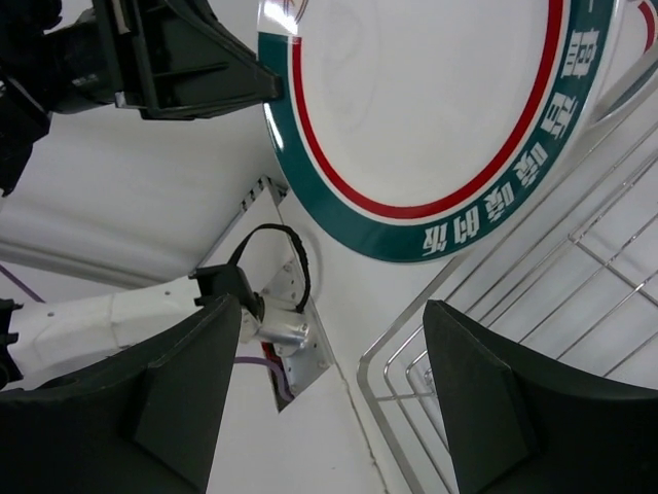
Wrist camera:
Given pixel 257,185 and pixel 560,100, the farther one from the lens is pixel 257,185.
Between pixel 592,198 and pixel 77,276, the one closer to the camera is pixel 592,198.
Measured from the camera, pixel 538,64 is 139 millimeters away.
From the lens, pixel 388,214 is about 202 millimeters away.
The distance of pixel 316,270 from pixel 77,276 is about 536 millimeters.
